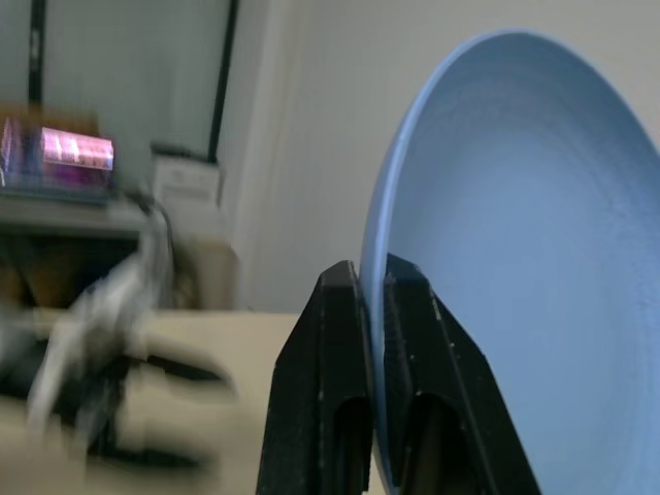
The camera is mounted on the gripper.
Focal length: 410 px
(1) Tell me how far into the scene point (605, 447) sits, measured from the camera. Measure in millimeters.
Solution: 146mm
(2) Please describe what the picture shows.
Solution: The picture shows a black gripper holding a blue plate by its rim above a pale table, with another gripper and a lit screen blurred in the background.
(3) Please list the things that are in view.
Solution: A blue plate, black gripper fingers, a pale tabletop, a blurred robotic gripper, a lit screen and a pale wall are in view.
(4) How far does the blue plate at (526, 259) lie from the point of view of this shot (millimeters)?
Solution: 143mm
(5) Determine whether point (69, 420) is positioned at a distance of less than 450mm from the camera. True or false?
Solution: true
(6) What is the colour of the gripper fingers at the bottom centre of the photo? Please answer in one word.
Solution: Black
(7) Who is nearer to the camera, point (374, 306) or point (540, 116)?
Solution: point (374, 306)
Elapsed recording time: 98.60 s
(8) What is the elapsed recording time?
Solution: 98.60 seconds
